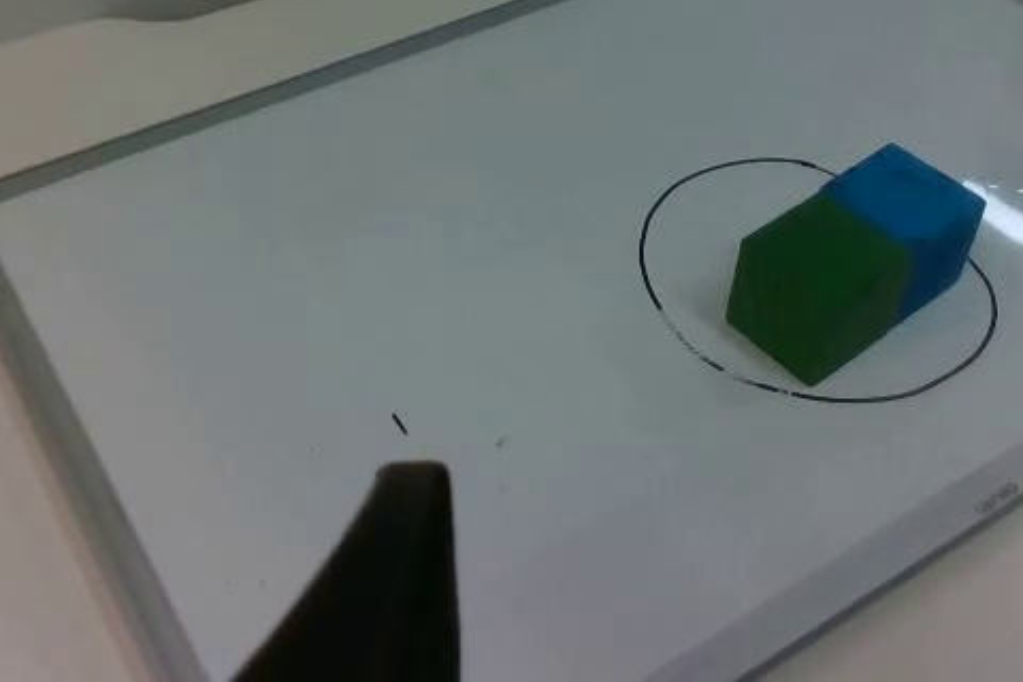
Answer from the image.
Q: If this photo were rotated 180 degrees, would the circle end up to the left or right of the blue cube at pixel x=891, y=190?
A: Right.
Q: If the circle were nudged slightly to the left in the image, would the gap between it and the blue cube at pixel x=891, y=190 in the photo shrink?
A: No.
